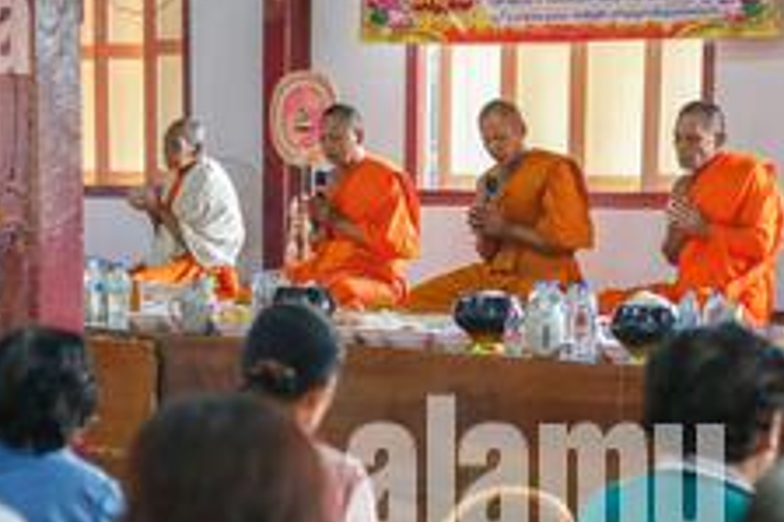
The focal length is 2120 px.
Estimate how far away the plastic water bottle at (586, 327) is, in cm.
699.2
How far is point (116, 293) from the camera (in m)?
8.062
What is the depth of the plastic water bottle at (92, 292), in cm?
810.2
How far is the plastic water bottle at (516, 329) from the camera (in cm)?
705.5
